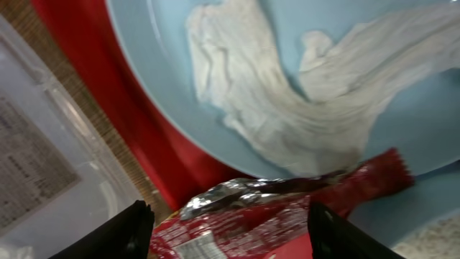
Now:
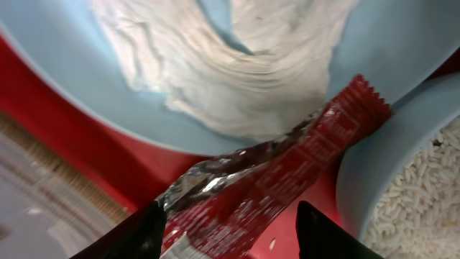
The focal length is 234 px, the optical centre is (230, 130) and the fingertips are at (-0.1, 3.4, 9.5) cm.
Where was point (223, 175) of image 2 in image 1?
[256, 193]
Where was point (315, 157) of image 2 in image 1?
[341, 200]
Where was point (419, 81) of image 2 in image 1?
[442, 165]
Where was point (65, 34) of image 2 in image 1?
[157, 40]
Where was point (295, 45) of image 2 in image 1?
[348, 105]
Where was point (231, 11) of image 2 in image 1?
[301, 61]
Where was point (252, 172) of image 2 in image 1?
[284, 197]
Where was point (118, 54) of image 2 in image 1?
[194, 66]
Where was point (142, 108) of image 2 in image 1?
[203, 117]
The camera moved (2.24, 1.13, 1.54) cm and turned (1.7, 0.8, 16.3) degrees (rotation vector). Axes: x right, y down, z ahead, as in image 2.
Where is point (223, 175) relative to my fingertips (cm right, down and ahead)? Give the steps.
In image 1: (256, 193)
Lens distortion: small
Corrected for the turn = (256, 193) rotated by (-1.7, -0.8, -16.3) degrees = (271, 191)
Disparity in x = 271 - 223 = 48 px
Pixels from centre = 271 - 230 = 41 px
Depth = (focal length · move right - pixels from centre · move ahead) / disparity = (234 · 2.24 - 41 · 1.54) / 48 = (524.16 - 63.14) / 48 = 461.02 / 48 = 9.6 cm
Right of the camera = (x - centre x) · depth / focal length = (223 - 230) · 9.6 / 234 = -0.3 cm
Down from the camera = (y - centre y) · depth / focal length = (175 - 130) · 9.6 / 234 = 1.8 cm
From the fingertips = (right, down, depth) - fingertips = (-0.3, 1.8, 9.6) - (-0.1, 3.4, 9.5) = (-0.2, -1.6, 0.1) cm
Is that point where the fingertips would close? maybe
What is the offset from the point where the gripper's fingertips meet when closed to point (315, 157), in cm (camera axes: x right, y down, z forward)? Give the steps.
In image 1: (341, 200)
Lens distortion: small
Corrected for the turn = (341, 200) rotated by (-1.7, -0.8, -16.3) degrees = (354, 173)
Disparity in x = 354 - 315 = 39 px
Pixels from centre = 354 - 230 = 124 px
Depth = (focal length · move right - pixels from centre · move ahead) / disparity = (234 · 2.24 - 124 · 1.54) / 39 = (524.16 - 190.96) / 39 = 333.2 / 39 = 8.5 cm
Right of the camera = (x - centre x) · depth / focal length = (315 - 230) · 8.5 / 234 = 3.1 cm
Down from the camera = (y - centre y) · depth / focal length = (157 - 130) · 8.5 / 234 = 1.0 cm
From the fingertips = (right, down, depth) - fingertips = (3.1, 1.0, 8.5) - (-0.1, 3.4, 9.5) = (3.2, -2.4, -1.0) cm
Is that point where the fingertips would close? no
